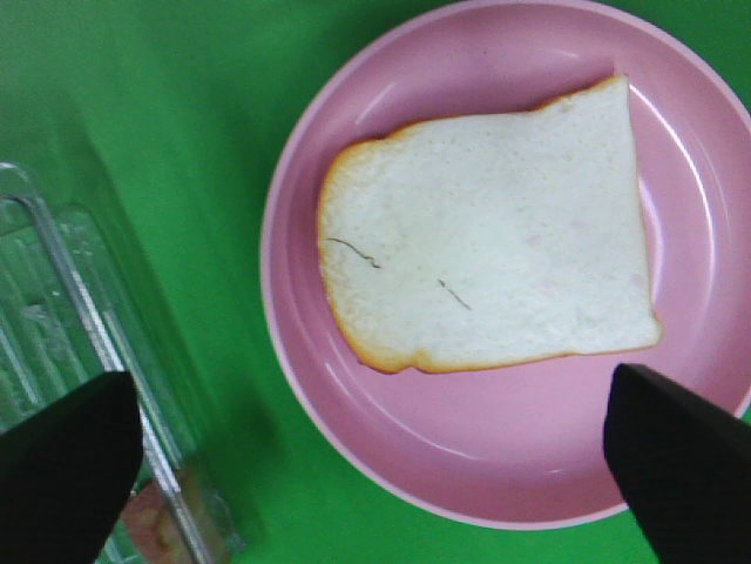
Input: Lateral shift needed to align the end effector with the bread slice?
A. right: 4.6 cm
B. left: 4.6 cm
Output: A
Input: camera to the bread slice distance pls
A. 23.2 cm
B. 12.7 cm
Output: A
